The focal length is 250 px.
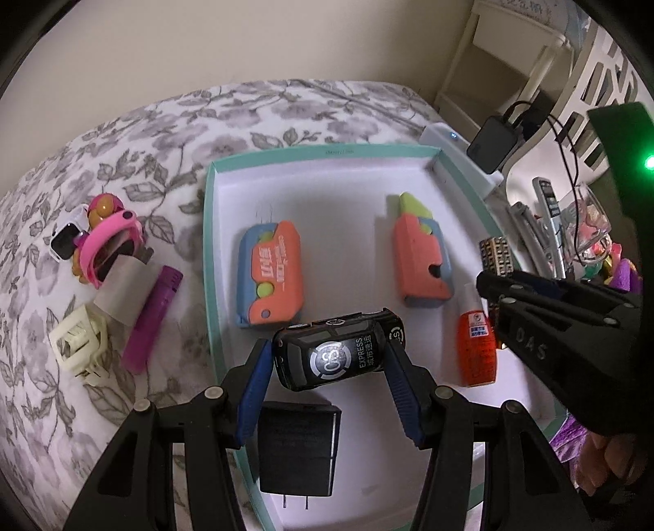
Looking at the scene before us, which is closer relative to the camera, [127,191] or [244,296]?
[244,296]

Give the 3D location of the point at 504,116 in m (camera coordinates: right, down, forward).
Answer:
(0.187, -0.172, 0.171)

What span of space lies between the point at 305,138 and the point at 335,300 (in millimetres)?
186

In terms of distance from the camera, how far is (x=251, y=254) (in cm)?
15.0

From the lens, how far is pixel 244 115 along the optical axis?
25.1cm

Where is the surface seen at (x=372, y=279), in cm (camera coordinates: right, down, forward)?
(3.2, -0.1, 17.3)

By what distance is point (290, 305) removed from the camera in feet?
0.451

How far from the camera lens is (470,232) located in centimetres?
20.5

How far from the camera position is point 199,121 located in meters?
0.241

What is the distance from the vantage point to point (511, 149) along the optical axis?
0.182m

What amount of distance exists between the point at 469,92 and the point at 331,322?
0.622m

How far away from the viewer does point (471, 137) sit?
1.162ft

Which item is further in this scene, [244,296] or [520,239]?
[520,239]

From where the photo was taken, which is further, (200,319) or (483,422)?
(200,319)

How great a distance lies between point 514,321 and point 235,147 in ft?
0.883

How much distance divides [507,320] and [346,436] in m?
0.107

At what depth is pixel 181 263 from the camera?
16.4cm
